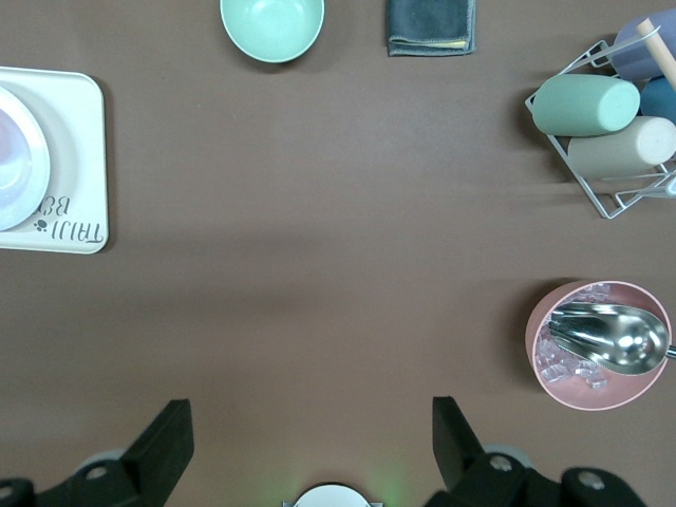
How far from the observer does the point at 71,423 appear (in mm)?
695

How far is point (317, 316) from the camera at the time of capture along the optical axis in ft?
2.163

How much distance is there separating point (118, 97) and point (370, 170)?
0.386 metres

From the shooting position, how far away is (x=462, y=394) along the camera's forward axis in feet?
2.246

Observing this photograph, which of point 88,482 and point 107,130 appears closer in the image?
point 88,482

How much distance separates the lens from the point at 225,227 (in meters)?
0.632

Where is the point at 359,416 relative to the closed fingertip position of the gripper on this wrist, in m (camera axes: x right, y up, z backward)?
(0.043, -0.215, -0.528)

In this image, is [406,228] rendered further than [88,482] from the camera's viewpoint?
Yes

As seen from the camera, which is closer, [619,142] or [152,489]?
[152,489]

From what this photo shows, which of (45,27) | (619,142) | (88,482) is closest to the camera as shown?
(88,482)

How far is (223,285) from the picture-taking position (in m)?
0.650

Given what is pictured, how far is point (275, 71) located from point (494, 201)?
380 millimetres

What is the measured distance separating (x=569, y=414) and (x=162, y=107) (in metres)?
0.823

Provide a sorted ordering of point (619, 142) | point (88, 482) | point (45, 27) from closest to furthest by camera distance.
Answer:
point (88, 482)
point (619, 142)
point (45, 27)

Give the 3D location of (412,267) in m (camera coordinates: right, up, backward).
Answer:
(0.113, -0.020, -0.644)

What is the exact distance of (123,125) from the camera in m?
0.603

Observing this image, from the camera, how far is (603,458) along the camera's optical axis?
0.707 meters

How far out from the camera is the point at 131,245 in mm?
638

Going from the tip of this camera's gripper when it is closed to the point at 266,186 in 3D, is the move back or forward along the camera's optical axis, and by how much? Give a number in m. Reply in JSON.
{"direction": "forward", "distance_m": 0.457}

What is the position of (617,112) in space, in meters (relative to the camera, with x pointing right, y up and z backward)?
(0.309, 0.159, -0.452)

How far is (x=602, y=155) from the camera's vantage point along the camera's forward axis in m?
0.506

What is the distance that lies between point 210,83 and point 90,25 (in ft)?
0.609

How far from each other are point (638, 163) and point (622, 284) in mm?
183

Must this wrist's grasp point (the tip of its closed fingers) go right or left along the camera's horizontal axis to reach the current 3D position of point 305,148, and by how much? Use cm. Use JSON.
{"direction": "left", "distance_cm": 4.1}

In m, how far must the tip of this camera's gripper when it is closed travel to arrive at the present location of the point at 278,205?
0.489

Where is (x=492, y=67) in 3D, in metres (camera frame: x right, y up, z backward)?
(0.220, 0.272, -0.587)

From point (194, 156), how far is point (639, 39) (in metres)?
0.578
